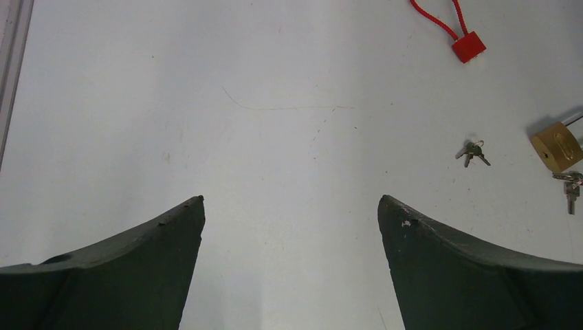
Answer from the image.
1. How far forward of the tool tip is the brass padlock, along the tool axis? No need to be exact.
About 18 centimetres.
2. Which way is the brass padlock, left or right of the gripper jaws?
Right.
